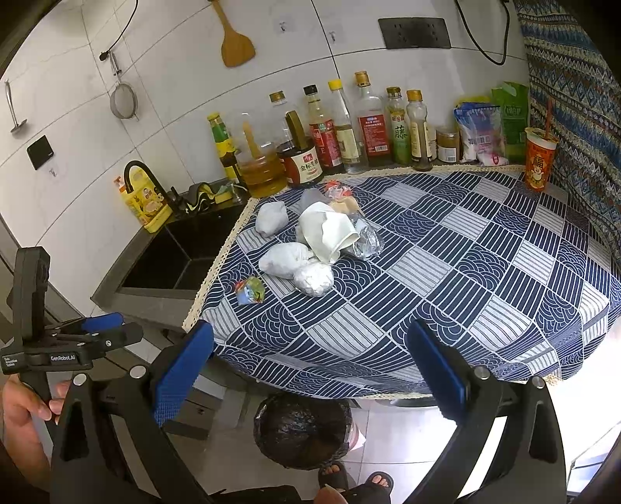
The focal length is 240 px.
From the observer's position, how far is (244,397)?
1070 millimetres

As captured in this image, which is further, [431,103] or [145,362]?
[145,362]

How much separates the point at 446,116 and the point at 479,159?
0.141 m

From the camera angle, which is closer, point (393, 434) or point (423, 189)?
point (423, 189)

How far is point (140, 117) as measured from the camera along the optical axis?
59.7 cm

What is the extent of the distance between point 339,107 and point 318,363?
53.3 cm

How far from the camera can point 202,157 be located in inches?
27.78

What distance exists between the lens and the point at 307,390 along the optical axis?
451mm

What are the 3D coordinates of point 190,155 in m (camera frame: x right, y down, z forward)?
(-0.407, -0.354, 0.706)

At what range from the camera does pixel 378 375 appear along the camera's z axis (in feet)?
1.086

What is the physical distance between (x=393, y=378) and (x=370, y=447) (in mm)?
755

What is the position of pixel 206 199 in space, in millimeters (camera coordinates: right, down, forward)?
(-331, -188, 714)

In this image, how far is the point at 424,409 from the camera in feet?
2.590

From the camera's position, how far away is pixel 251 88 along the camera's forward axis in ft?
1.707

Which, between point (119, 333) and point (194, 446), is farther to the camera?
point (194, 446)

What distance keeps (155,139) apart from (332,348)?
2.917 feet

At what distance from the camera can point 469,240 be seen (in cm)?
32.8

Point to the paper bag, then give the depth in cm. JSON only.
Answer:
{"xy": [328, 233], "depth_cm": 34.2}
